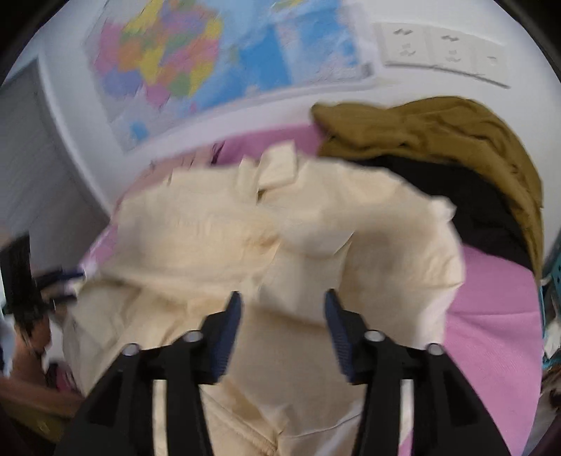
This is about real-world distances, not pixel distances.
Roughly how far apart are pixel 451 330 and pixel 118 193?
1.432m

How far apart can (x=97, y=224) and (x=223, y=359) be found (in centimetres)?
159.2

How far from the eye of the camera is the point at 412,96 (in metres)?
0.262

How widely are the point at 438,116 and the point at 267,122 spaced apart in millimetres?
339

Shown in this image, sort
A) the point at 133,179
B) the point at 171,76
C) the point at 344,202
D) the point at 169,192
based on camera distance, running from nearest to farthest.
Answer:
the point at 344,202 < the point at 169,192 < the point at 171,76 < the point at 133,179

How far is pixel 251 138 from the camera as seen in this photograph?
1.467 feet

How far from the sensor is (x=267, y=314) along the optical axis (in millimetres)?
166

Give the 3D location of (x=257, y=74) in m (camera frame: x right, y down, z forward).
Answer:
(-0.048, -0.330, 0.337)

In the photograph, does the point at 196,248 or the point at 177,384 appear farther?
the point at 196,248

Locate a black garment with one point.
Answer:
[473,203]

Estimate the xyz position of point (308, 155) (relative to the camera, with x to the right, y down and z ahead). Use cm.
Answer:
(5.1, -16.5, 39.6)

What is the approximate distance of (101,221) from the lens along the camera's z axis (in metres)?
1.103

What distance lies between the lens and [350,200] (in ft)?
0.713

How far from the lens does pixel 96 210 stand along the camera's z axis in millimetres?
1061

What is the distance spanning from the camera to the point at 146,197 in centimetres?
29.5

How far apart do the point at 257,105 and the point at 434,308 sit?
0.460m

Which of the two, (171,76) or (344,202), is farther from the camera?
(171,76)

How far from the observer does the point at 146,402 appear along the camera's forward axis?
0.047 metres
